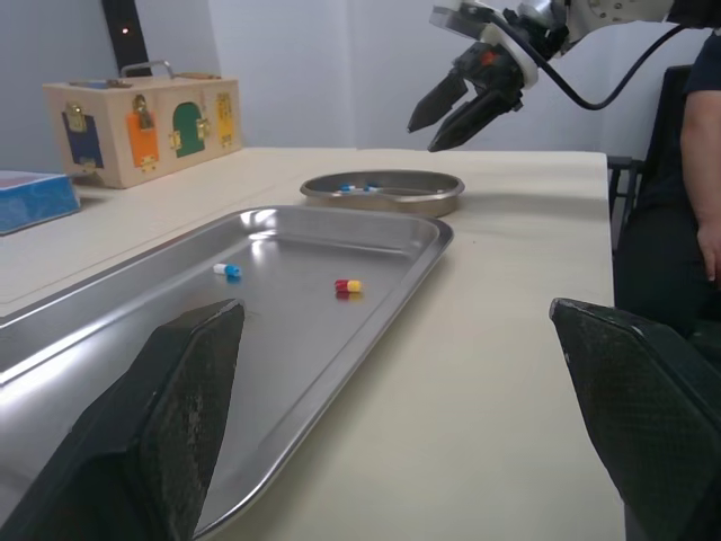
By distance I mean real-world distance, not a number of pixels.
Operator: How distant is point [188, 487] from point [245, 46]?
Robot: 37.3 in
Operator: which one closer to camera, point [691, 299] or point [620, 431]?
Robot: point [620, 431]
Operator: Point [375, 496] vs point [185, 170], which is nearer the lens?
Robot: point [375, 496]
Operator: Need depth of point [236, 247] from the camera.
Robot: 15.7 in
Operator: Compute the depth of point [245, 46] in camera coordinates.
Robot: 34.0 in
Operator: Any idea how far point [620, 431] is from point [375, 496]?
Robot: 4.5 in
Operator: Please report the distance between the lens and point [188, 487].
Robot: 2.7 in
